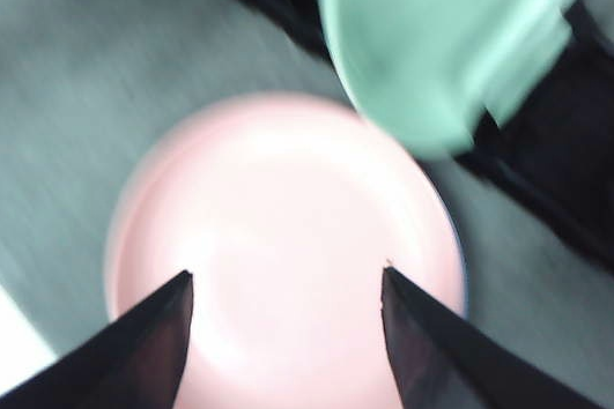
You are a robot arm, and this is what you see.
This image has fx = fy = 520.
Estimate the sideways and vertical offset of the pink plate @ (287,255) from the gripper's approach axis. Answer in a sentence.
In the gripper's own frame, pointing the fingers straight at the pink plate @ (287,255) calls for a shift of 0.1 cm right and 10.2 cm down.
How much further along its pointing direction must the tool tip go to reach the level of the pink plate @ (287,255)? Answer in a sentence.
The along-axis distance from the fingertips to the pink plate @ (287,255) works out to 18.0 cm.
